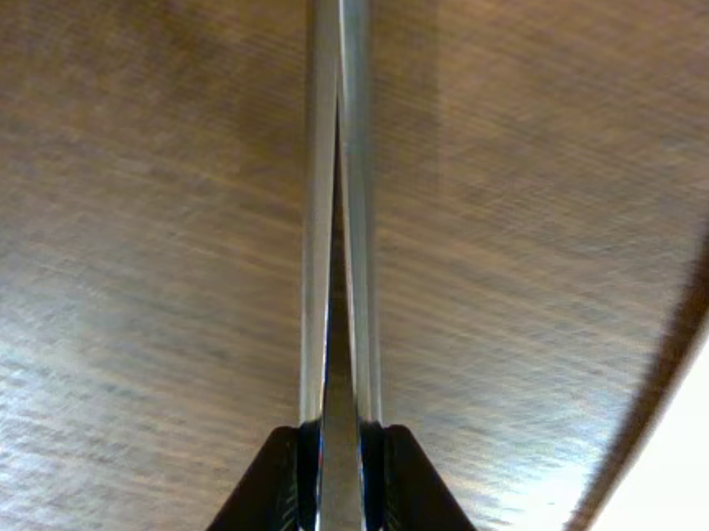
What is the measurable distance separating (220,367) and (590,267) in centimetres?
7.1

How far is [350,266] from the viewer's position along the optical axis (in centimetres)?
9.5

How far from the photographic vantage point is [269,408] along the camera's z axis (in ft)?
0.34

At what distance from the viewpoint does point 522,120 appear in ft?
0.30

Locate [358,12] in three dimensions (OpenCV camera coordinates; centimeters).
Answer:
(0.1, -4.1, 8.5)

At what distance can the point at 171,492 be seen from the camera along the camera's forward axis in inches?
4.20

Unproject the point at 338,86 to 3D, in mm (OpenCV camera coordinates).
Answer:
(-3, -30, 88)

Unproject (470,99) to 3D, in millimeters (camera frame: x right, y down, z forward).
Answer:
(19, -28, 89)

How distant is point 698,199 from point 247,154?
80mm

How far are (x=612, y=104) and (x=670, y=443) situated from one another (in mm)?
66

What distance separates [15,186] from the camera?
0.298 feet

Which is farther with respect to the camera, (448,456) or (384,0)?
(448,456)

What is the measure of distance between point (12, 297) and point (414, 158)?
3.02 inches

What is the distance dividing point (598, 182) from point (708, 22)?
0.03 meters

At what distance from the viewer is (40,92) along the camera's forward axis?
0.286 feet

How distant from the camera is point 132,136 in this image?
0.09 metres

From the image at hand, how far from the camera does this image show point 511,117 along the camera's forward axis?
90 mm

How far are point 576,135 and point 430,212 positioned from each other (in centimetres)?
2.8

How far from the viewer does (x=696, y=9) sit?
0.284 ft
